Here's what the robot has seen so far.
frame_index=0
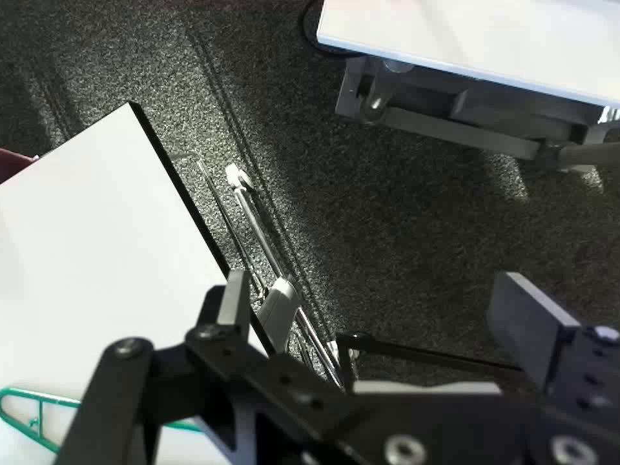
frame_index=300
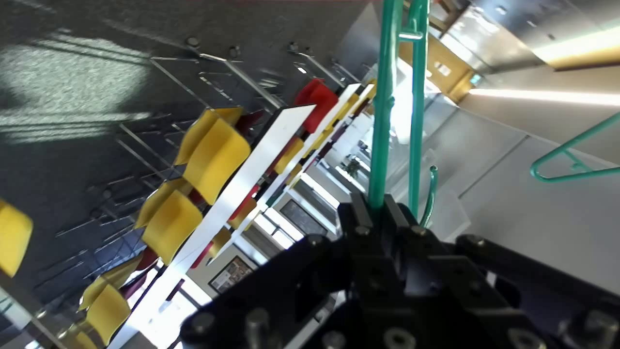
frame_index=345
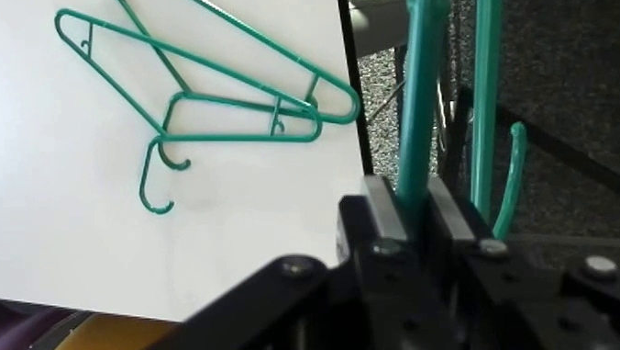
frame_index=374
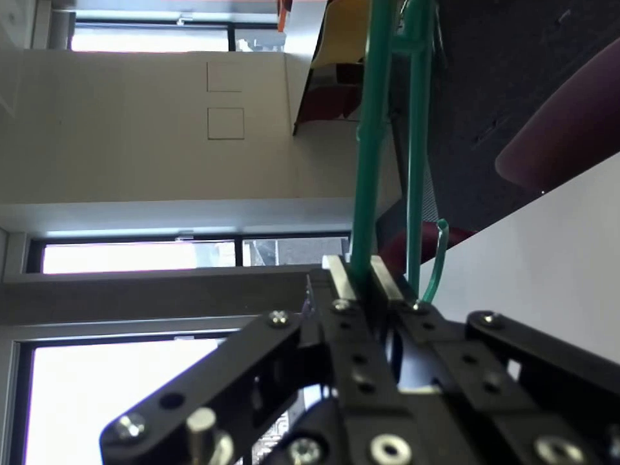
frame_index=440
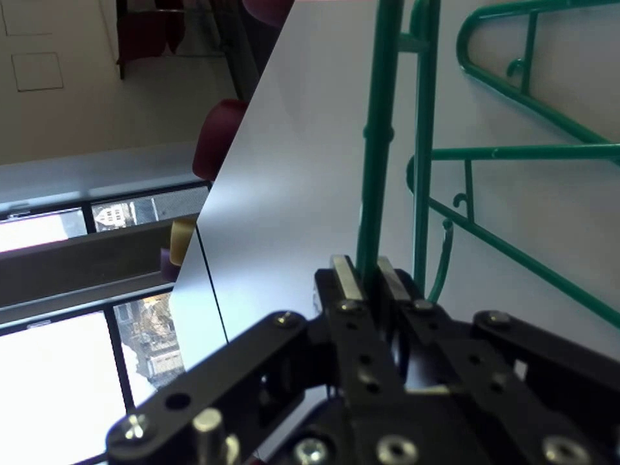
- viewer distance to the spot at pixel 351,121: 49.6 cm
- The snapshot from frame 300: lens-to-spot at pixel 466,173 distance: 504.7 cm
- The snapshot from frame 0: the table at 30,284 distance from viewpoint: 49.2 cm
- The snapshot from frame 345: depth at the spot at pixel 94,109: 87.7 cm
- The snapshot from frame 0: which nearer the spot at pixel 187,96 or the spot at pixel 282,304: the spot at pixel 282,304
